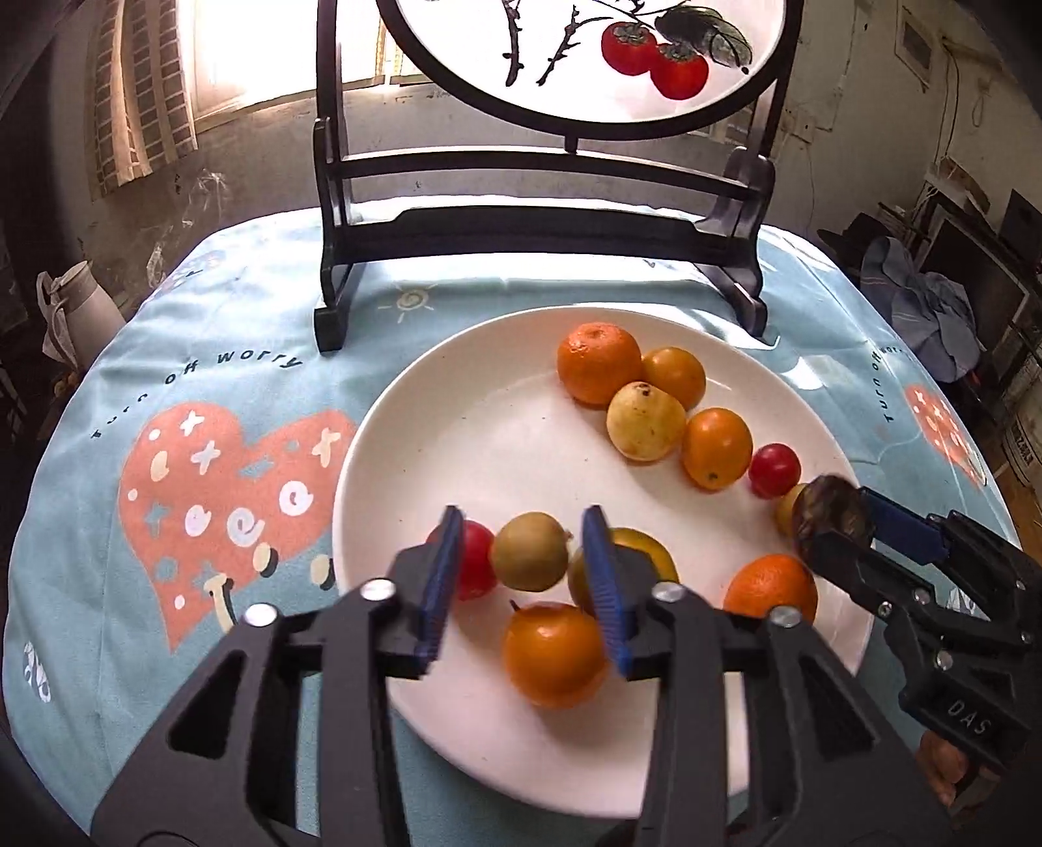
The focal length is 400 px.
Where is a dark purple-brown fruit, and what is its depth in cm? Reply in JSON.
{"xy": [830, 516], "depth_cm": 11.4}
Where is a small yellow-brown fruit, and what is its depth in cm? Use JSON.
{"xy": [528, 552], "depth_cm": 10.8}
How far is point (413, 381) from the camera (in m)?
0.187
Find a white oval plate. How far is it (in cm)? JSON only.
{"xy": [495, 429], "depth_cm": 20.3}
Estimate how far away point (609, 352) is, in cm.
20.1
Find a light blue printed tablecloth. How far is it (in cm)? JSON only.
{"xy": [214, 457], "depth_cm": 16.7}
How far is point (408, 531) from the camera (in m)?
0.157
